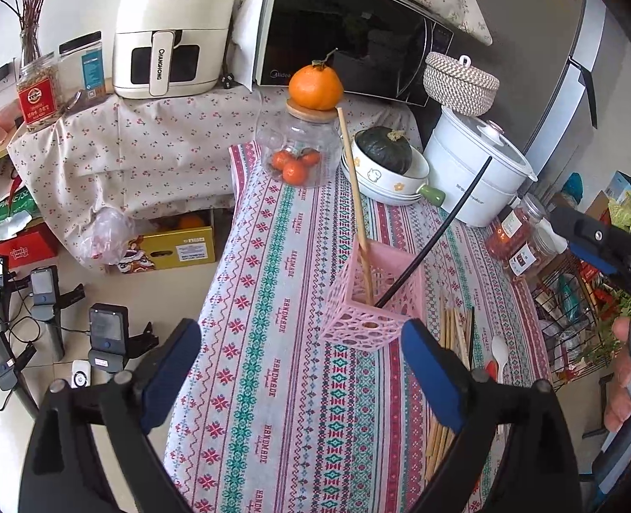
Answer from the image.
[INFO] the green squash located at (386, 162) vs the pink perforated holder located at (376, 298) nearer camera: The pink perforated holder.
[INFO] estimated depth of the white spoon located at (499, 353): 302 millimetres.
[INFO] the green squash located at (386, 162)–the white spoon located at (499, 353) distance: 349 millimetres.
